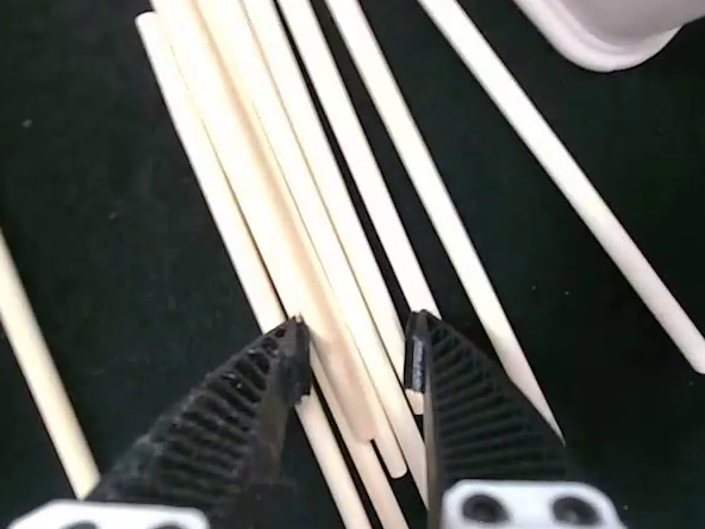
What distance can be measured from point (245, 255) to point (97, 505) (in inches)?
2.30

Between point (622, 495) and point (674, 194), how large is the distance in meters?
0.07

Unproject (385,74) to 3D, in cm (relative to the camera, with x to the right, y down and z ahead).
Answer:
(0.7, -4.2, 11.8)

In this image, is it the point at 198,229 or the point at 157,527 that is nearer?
the point at 157,527

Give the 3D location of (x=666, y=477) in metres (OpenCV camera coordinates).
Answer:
(0.079, 0.054, 0.137)

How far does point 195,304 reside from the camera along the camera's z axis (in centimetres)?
12.2

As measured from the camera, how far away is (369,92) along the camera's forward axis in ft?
0.39

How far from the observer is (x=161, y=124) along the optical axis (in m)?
0.12

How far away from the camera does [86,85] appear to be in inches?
4.50

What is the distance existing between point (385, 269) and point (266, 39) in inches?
2.22

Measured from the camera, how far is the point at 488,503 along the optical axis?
2.99 inches

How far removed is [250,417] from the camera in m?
0.10

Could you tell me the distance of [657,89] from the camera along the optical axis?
0.12 m

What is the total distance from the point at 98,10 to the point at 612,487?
16.3 cm

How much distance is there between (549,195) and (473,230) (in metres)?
0.02

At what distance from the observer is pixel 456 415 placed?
0.313ft

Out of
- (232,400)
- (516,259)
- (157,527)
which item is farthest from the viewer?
(516,259)

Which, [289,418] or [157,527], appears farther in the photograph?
[289,418]

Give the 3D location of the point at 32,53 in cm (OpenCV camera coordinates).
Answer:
(-6.7, -4.4, 11.3)

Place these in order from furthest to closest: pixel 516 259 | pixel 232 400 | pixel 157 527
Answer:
pixel 516 259
pixel 232 400
pixel 157 527

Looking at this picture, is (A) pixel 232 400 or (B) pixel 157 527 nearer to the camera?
(B) pixel 157 527

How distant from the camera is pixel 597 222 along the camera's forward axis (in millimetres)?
126

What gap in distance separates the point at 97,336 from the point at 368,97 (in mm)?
81
